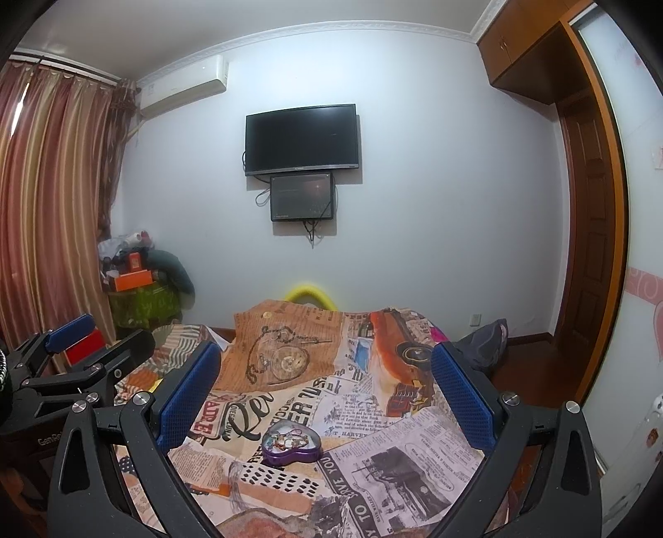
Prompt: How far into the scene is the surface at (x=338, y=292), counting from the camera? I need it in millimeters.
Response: 1679 millimeters

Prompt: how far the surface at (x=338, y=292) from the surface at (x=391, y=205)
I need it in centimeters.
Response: 65.9 centimeters

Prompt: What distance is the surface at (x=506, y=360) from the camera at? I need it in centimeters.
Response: 145.8 centimeters

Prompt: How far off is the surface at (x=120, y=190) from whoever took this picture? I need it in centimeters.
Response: 169.5 centimeters

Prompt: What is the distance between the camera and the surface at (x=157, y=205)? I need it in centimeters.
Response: 169.1 centimeters

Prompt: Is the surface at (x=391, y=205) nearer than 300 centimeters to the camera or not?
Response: Yes

